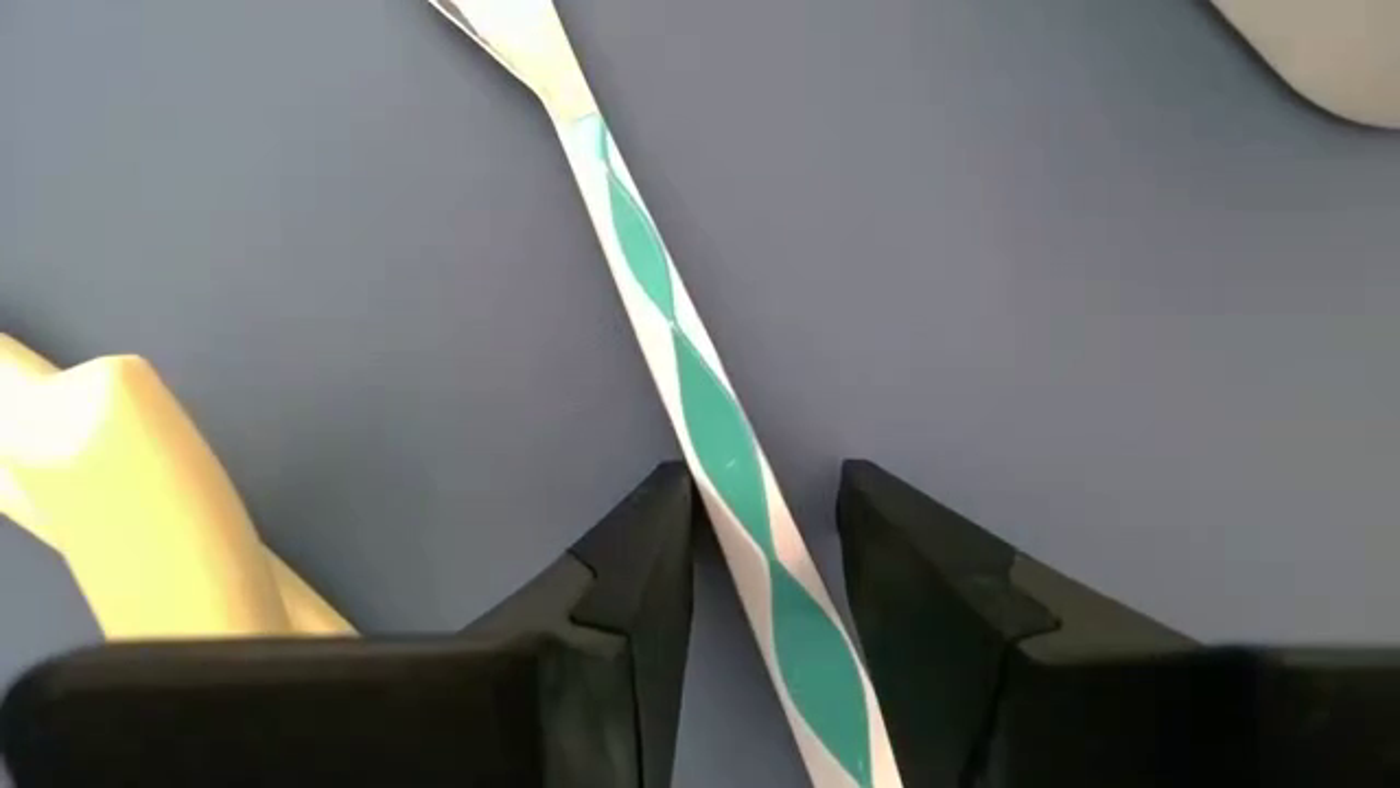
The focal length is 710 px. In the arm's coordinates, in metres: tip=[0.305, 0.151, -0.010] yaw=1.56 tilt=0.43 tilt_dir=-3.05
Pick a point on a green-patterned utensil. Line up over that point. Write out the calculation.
Green-patterned utensil: at (701, 416)
Spot straight below the gripper: (764, 510)
Offset right in the picture ~ -0.009 m
Offset up in the picture ~ 0.014 m
Picture right, in the arm's axes = (cos(yaw), sin(yaw)) = (cos(1.56), sin(1.56)) = (0.011, 1.000)
Picture up, in the arm's axes = (-sin(yaw), cos(yaw)) = (-1.000, 0.011)
Move = offset right * picture right + offset up * picture up = -0.009 * (0.011, 1.000) + 0.014 * (-1.000, 0.011) = (-0.014, -0.009) m
Target = tip + move = (0.305, 0.151) + (-0.014, -0.009) = (0.291, 0.142) m
Length of the move = sqrt((-0.014)**2 + (-0.009)**2) = 0.017 m
Lined up to begin with (within 0.02 m)? 0.017 < 0.02, so yes
